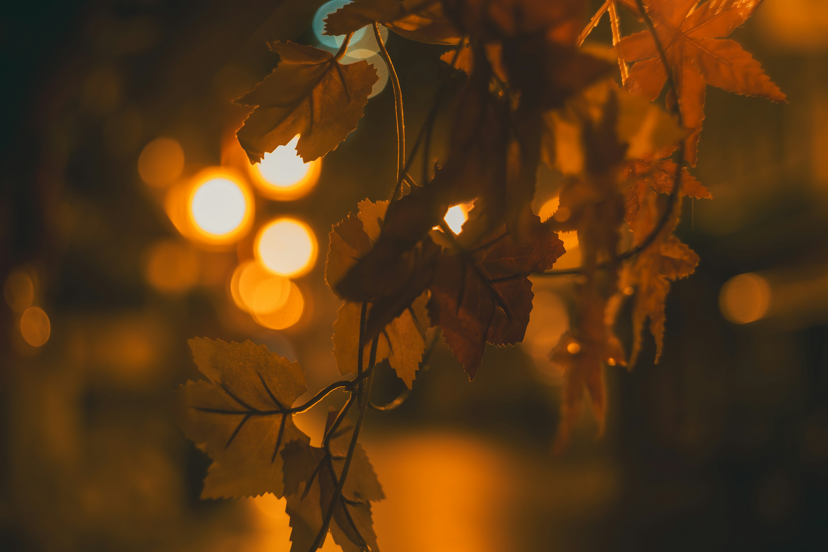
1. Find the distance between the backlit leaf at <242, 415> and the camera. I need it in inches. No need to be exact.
9
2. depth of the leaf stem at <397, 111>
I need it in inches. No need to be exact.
9
